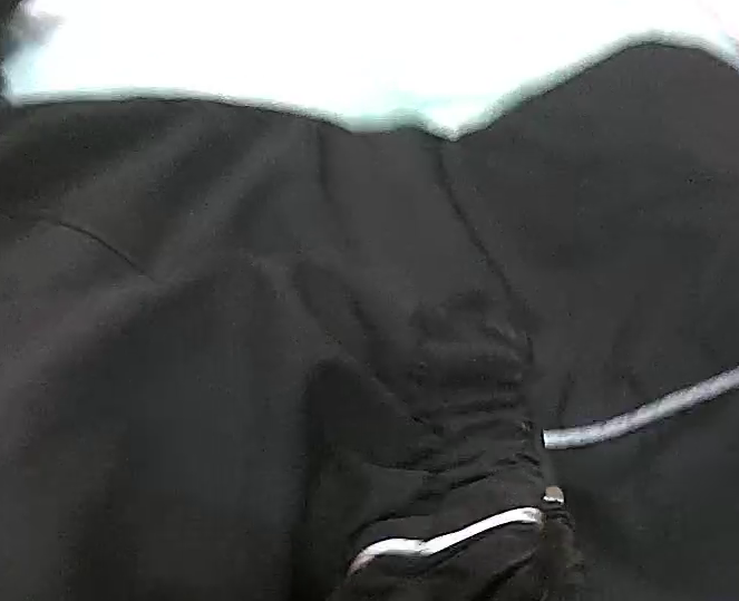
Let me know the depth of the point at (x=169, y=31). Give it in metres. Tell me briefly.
The depth of the point at (x=169, y=31) is 0.273 m.
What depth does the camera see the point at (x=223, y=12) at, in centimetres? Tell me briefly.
The distance from the camera to the point at (x=223, y=12) is 28.9 cm.
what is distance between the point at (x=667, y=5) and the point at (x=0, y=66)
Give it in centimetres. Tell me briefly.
Straight-line distance, the point at (x=667, y=5) to the point at (x=0, y=66): 39.0 cm.
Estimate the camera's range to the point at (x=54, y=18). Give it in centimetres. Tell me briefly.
Relative to the camera, the point at (x=54, y=18) sits at a depth of 28.2 cm.
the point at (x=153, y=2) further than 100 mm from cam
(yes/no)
yes
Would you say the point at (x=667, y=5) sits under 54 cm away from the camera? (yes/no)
yes
